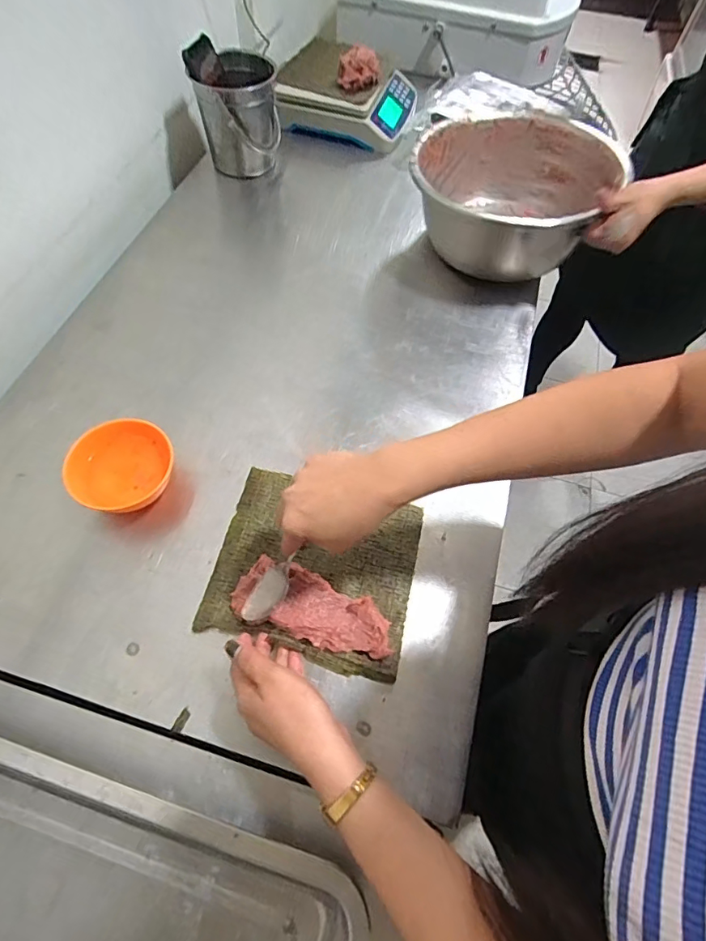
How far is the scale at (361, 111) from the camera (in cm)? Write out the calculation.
Edge pixels: (276, 77), (414, 111)
True span: about 27.9 cm
Span in the image = sqrt((414 - 276)^2 + (111 - 77)^2) = 142 px
Focal length: about 480 px
Depth = focal length * true span / span in the image = 480 * 27.9 / 142 = 94.3 cm
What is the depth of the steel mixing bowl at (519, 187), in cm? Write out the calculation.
Edge pixels: (412, 177), (630, 177)
True span: about 32.5 cm
Span in the image = 630 - 412 = 218 px
Depth = focal length * true span / span in the image = 480 * 32.5 / 218 = 71.6 cm
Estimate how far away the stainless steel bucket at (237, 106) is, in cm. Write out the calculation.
Edge pixels: (203, 33), (247, 179)
True span: about 25.1 cm
Span in the image = sqrt((247 - 203)^2 + (179 - 33)^2) = 152 px
Depth = focal length * true span / span in the image = 480 * 25.1 / 152 = 79.3 cm
